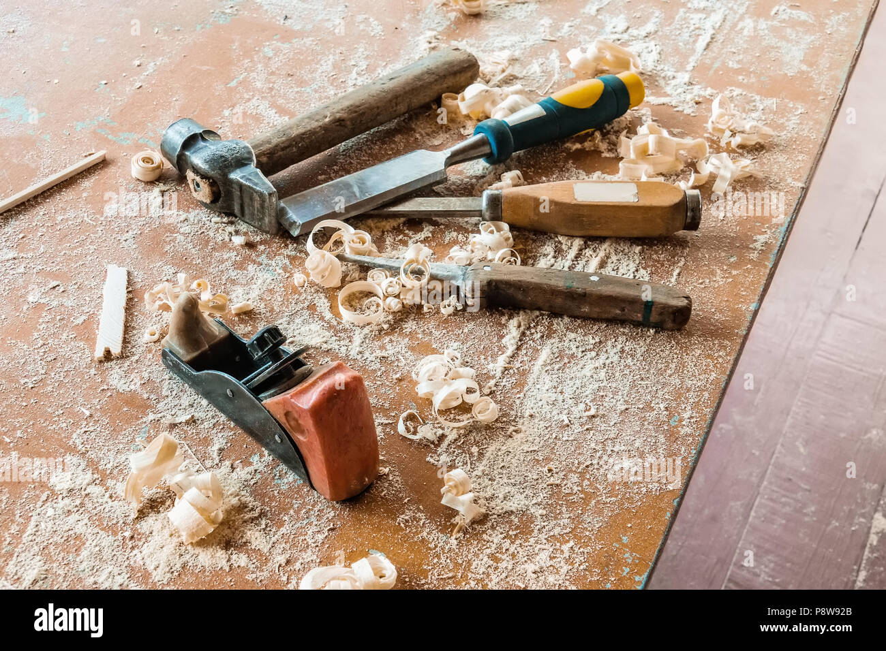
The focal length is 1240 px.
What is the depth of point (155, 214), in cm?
80.7
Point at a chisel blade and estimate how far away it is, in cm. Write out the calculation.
Pixel: (375, 185)
Edge pixels: (279, 218), (488, 143)
Apparent size = sqrt((488 - 279)^2 + (218 - 143)^2) = 222 px
Actual size ≈ 14.4 cm
Distance = focal length * actual size / apparent size = 1240 * 14.4 / 222 = 80.4 cm
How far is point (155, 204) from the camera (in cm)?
81.3
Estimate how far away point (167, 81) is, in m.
0.91
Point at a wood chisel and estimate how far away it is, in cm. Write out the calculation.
Pixel: (482, 144)
Edge pixels: (280, 221), (641, 83)
Apparent size = sqrt((641 - 280)^2 + (221 - 83)^2) = 386 px
Actual size ≈ 25.7 cm
Distance = focal length * actual size / apparent size = 1240 * 25.7 / 386 = 82.6 cm
